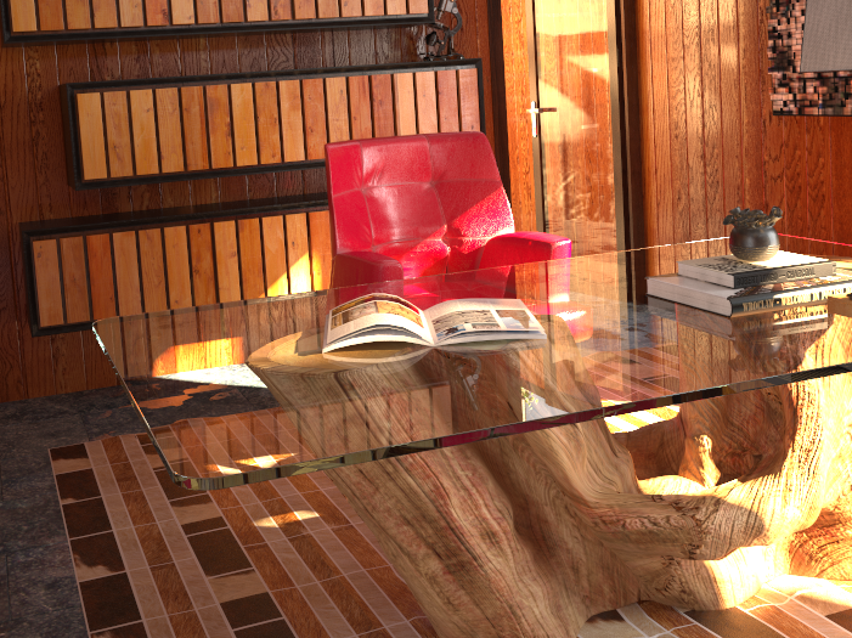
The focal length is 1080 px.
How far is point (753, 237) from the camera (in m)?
2.24
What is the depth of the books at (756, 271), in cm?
228.4
